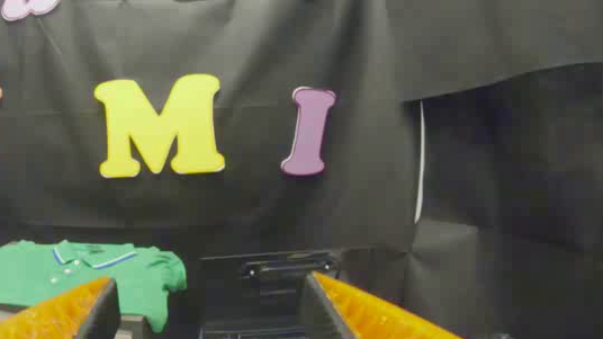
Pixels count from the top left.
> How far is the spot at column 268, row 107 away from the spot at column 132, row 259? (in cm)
A straight line from the spot at column 268, row 107 to the spot at column 132, row 259 would be 64.9cm long.
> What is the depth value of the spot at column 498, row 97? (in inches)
The distance between the lens and the spot at column 498, row 97 is 31.3in.
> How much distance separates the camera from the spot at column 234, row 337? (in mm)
The camera is separated from the spot at column 234, row 337 by 676mm.
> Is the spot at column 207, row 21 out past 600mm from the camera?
yes
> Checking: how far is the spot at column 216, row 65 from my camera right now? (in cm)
The spot at column 216, row 65 lies at roughly 98.5cm from the camera.
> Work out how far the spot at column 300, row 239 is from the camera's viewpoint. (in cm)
Along the camera's viewing axis, the spot at column 300, row 239 is 115.7cm out.
